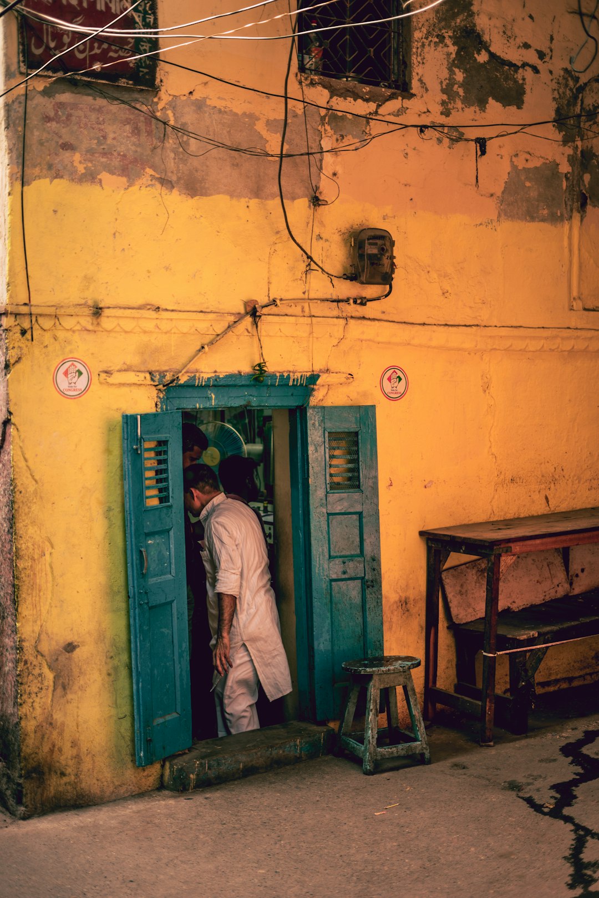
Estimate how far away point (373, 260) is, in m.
5.703
